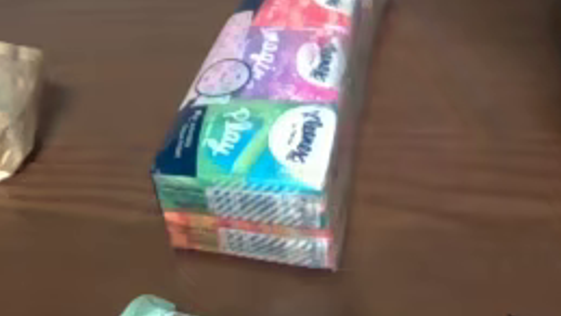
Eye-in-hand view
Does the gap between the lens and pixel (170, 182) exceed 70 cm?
no
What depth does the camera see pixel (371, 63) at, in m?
0.422 m
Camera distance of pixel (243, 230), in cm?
30.1 cm
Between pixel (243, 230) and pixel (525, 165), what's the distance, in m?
0.138 m
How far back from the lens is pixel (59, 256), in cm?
32.5 cm
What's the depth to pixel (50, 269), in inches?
12.6 in
